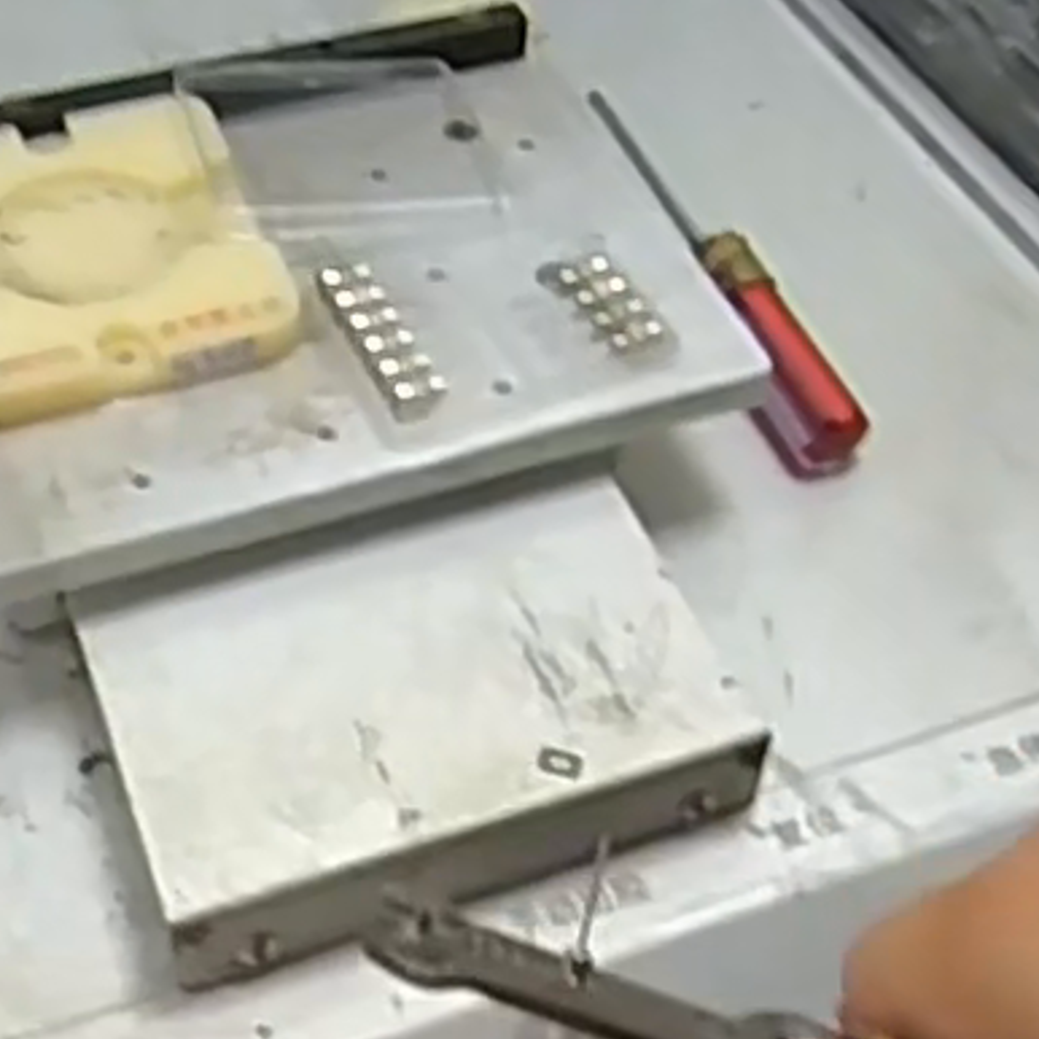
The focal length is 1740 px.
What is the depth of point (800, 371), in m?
0.44
